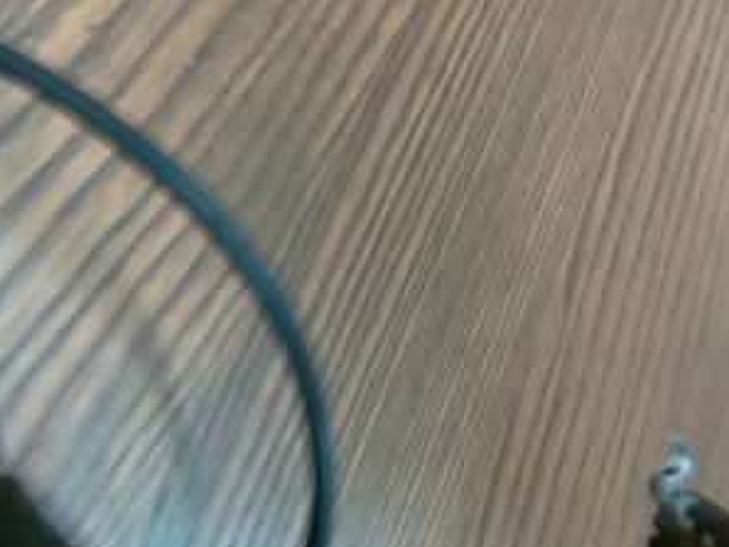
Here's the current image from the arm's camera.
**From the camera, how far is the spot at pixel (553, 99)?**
approximately 25.1 cm

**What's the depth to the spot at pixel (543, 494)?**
approximately 24.2 cm

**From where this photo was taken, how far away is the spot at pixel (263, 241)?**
approximately 17.9 cm

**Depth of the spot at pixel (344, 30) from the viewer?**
approximately 19.6 cm

